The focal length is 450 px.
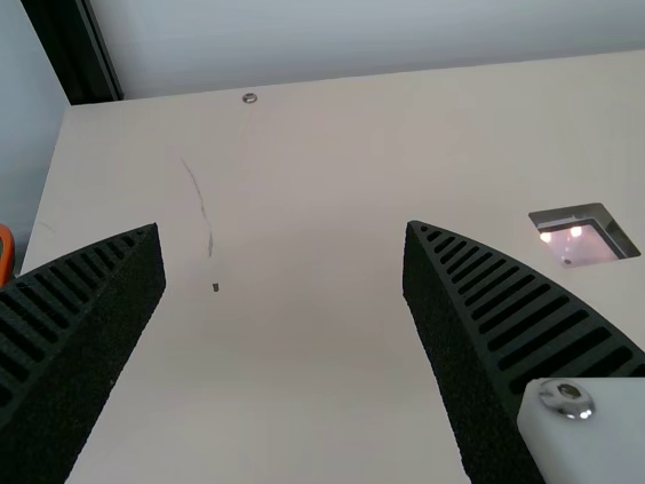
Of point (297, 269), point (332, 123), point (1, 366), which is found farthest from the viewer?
point (332, 123)

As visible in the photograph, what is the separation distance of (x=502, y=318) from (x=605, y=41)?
1.827 ft

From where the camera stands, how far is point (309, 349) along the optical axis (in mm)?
263

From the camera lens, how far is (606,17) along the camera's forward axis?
1.584 feet

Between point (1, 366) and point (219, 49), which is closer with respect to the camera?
point (1, 366)

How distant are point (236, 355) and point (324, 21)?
1.093 feet

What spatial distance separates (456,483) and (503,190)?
213mm

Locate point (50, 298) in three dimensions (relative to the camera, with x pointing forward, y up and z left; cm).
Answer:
(9.4, -1.2, 5.8)

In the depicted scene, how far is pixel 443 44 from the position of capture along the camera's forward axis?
0.472 m

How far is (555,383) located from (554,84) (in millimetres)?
449

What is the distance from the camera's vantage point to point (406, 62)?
0.480 m

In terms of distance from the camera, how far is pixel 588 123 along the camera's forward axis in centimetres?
40.0

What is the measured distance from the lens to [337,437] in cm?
23.4

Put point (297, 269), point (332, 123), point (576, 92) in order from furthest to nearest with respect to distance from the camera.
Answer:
point (576, 92) > point (332, 123) > point (297, 269)

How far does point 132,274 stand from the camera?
0.375 feet

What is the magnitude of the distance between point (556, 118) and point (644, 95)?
0.344 feet

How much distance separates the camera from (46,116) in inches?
17.70

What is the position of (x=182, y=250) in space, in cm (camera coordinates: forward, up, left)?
(30.2, -0.5, 9.6)

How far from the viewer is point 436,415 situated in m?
0.243

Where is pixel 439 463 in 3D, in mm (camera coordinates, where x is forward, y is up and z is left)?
(228, -112, -59)

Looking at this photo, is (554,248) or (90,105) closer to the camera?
(554,248)

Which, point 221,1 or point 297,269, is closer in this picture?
point 297,269

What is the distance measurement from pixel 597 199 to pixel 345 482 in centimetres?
27.7
